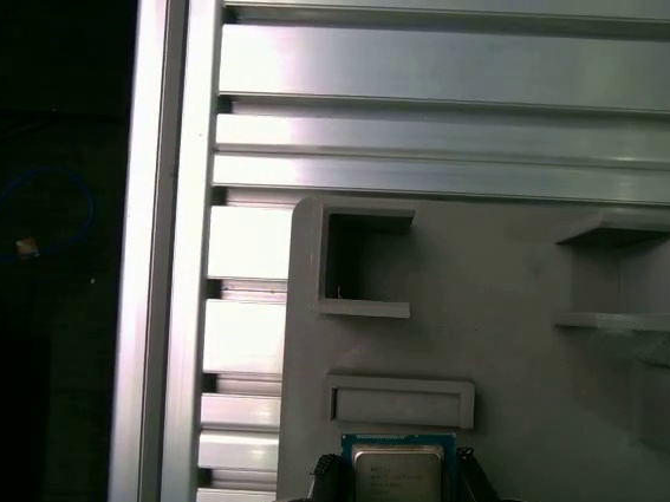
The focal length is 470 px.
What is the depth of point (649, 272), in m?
0.168
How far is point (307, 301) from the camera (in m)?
0.192
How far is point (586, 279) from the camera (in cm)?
19.0
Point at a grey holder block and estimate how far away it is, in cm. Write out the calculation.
Pixel: (359, 398)
Edges: (328, 397), (473, 405)
Apparent span = √((473 - 328)² + (405 - 397)²) = 145 px
Actual span ≈ 5.6 cm
Distance from the camera = focal length · actual span / apparent span = 470 · 5.6 / 145 = 18.2 cm
